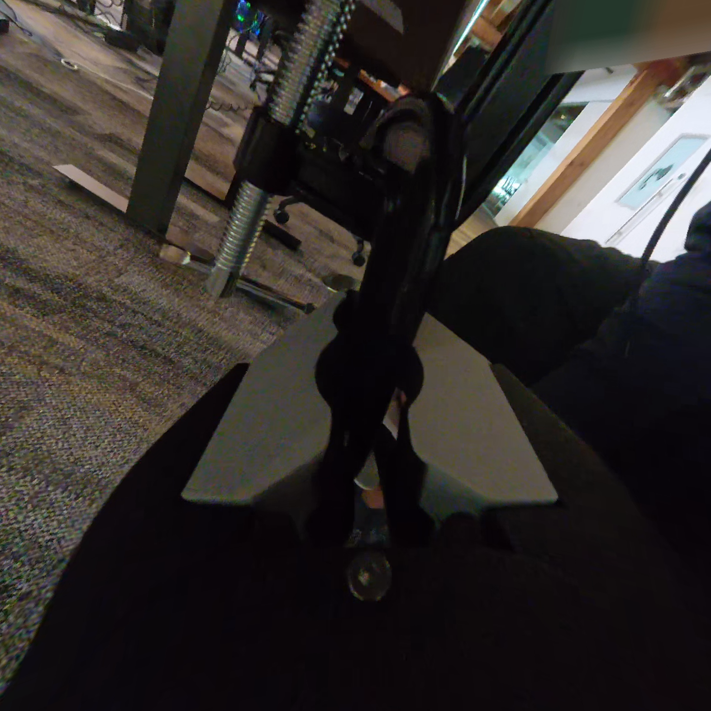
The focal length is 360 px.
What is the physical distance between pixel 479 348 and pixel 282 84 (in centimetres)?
39.3

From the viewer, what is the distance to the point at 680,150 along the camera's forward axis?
3.445 metres

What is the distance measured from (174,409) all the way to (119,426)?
0.094 meters

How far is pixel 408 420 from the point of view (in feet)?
0.263

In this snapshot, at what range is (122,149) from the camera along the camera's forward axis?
1277 millimetres

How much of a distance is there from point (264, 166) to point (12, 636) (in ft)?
1.985

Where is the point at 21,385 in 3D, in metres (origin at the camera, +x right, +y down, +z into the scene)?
(-0.534, 0.045, 0.613)

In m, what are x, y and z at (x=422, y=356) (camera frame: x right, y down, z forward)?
(0.018, 0.000, 0.098)

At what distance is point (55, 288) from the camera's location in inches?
30.13

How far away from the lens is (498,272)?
455 millimetres

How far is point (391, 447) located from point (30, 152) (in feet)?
4.385

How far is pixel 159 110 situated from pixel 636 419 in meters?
1.082

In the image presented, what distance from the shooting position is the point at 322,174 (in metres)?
0.123

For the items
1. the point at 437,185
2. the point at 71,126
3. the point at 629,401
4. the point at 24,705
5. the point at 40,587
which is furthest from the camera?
the point at 71,126

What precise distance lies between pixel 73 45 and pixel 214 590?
8.448 feet

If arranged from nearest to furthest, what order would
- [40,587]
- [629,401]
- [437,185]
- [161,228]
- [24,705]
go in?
[24,705] < [437,185] < [629,401] < [40,587] < [161,228]

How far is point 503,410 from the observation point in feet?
0.265

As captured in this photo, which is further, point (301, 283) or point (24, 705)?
point (301, 283)

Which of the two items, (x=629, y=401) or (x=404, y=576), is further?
(x=629, y=401)

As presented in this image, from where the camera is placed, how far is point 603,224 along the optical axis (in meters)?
4.072

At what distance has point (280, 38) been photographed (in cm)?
298.4

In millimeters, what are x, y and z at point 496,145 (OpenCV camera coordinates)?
(46, -68, 111)

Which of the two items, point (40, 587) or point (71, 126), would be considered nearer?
point (40, 587)
